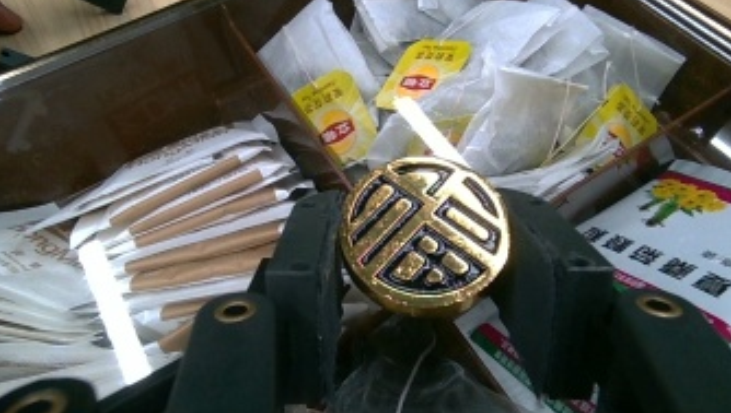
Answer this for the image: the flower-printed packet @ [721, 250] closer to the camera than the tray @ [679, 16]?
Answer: Yes
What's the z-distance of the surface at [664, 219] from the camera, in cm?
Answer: Depth: 14.0 centimetres.
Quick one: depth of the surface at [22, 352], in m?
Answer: About 0.115 metres.
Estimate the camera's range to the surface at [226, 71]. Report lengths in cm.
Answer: Looks like 18.7 centimetres.
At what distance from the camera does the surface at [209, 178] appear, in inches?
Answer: Somewhere near 6.0 inches.
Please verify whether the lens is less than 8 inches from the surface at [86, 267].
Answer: Yes
